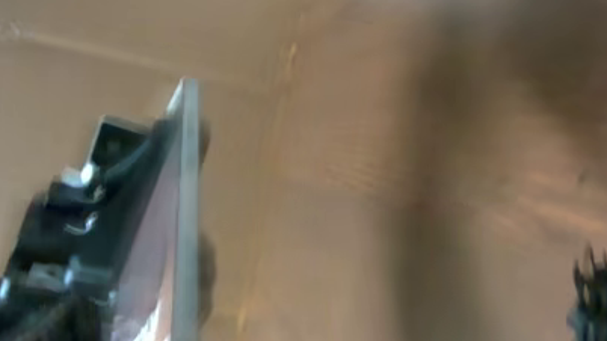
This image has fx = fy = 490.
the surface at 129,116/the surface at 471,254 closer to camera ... the surface at 471,254
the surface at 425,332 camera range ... 36.3 cm
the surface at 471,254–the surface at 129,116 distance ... 55.6 cm
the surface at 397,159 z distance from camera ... 43.9 cm
